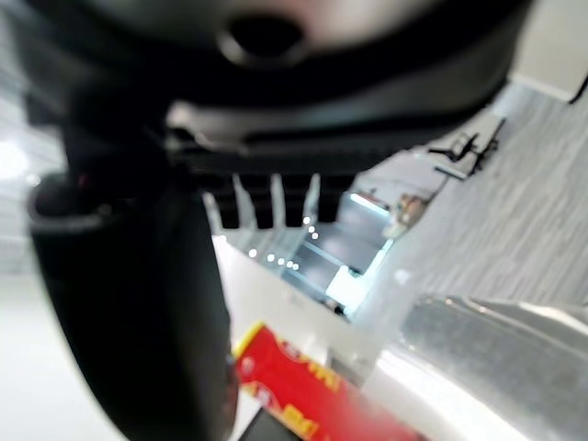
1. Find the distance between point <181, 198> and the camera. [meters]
0.062
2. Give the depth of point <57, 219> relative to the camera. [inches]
2.1
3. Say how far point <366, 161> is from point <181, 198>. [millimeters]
46
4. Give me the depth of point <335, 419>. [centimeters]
21.7
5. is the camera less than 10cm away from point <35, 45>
Yes.
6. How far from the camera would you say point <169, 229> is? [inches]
2.4
